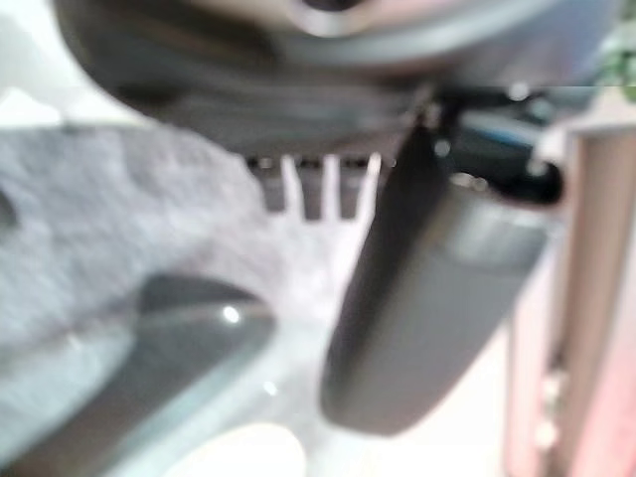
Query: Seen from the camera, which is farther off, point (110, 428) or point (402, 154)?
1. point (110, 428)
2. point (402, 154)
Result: 1.
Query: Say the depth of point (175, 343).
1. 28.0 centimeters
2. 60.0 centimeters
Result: 1.
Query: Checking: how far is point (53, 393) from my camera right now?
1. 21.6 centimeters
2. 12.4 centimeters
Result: 1.
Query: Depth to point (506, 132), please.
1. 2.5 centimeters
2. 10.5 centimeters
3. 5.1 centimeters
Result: 3.
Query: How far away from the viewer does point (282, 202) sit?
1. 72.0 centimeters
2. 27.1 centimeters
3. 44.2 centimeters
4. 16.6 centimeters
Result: 4.
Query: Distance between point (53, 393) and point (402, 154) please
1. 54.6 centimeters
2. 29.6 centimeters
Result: 2.
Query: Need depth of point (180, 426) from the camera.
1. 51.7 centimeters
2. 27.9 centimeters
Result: 2.
